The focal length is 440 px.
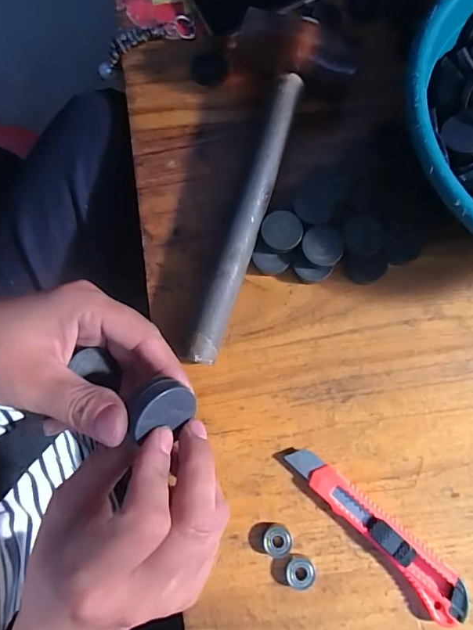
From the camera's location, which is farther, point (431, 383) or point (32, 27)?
point (32, 27)

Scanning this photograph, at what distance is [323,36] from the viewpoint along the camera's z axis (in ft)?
1.089

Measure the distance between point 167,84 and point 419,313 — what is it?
0.999 feet

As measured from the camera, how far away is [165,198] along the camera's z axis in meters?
0.379

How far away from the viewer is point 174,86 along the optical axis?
1.299 ft

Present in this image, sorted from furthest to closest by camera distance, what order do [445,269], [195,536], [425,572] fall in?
[445,269]
[425,572]
[195,536]

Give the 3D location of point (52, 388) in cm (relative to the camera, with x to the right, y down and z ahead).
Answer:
(-8.5, 3.3, 20.6)

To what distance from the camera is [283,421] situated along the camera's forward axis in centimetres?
34.8

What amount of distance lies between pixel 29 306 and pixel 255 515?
229 mm

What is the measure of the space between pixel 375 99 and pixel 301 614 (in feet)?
1.383

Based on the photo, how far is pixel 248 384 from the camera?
354 millimetres

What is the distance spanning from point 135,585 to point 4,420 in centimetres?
24.5

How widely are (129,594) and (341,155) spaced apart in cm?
34.2

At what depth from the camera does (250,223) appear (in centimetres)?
34.1

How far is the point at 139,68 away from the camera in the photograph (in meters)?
0.401

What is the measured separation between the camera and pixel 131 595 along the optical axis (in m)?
0.180

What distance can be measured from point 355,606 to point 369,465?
0.098m

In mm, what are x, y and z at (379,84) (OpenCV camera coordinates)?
(129, -209, 382)

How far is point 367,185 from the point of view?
1.188 ft

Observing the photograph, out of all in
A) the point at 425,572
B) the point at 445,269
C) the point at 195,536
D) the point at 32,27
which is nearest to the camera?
the point at 195,536

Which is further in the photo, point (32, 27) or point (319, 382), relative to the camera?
point (32, 27)

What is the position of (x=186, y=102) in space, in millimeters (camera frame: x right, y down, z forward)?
(-45, -195, 393)
